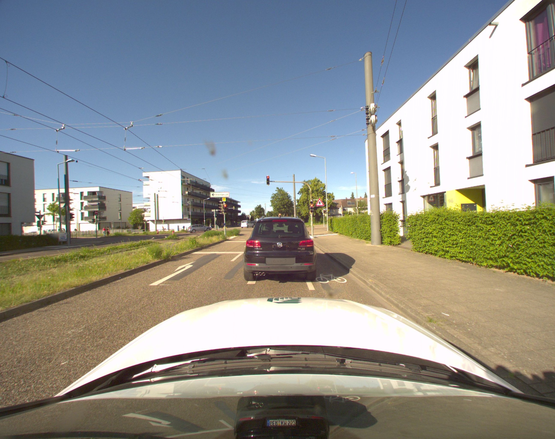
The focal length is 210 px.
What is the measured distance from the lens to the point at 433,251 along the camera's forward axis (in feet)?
24.2

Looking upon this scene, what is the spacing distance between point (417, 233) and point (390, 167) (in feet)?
34.4

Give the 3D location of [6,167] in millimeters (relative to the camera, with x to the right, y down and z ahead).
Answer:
(-26547, -4795, 20062)

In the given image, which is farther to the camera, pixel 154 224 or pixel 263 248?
pixel 154 224

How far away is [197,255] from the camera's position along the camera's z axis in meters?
9.43

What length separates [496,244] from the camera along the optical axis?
17.1 feet

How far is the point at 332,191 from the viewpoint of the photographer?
167 feet

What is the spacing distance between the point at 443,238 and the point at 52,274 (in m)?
12.8

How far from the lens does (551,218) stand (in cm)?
404

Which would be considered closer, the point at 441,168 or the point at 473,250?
the point at 473,250

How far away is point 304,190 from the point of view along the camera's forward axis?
5188 centimetres

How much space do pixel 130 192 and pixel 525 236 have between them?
287 feet

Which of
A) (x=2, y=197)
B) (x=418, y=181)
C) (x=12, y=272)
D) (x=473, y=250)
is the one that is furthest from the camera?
(x=2, y=197)

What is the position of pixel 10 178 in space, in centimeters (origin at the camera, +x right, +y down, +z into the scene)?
(-2645, -388, 2026)

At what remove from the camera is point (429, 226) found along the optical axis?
23.8 feet

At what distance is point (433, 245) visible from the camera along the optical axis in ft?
24.0

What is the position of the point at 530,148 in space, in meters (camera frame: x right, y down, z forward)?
(8.86, -2.44, 7.39)

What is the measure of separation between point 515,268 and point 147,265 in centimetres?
1022

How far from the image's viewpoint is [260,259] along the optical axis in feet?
15.5

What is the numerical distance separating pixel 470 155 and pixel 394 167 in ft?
20.4

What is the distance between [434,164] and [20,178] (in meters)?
36.3

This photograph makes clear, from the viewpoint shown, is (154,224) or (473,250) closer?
(473,250)

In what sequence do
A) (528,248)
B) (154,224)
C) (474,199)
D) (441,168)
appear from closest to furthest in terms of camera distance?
(528,248) < (474,199) < (441,168) < (154,224)
